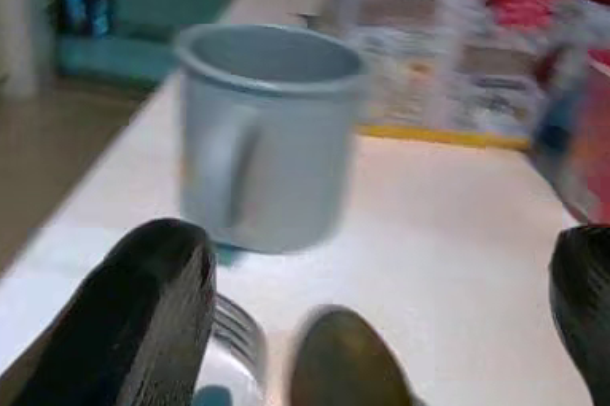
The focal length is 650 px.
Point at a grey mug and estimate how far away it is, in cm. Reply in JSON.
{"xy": [261, 131], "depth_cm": 24.3}
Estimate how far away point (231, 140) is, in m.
0.241
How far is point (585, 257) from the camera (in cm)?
9.1
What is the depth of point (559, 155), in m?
0.400
